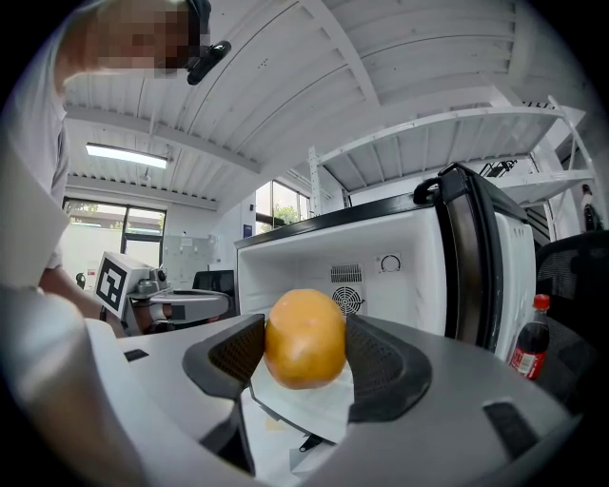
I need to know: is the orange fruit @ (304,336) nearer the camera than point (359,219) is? yes
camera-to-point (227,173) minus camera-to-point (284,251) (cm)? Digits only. 194.3
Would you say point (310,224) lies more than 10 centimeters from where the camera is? yes
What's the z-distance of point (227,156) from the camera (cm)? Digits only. 172.1
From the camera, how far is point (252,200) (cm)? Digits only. 399.5
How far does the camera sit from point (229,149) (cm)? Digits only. 172.9
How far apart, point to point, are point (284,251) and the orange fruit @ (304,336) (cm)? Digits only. 25.5
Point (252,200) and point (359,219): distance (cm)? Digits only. 432.5
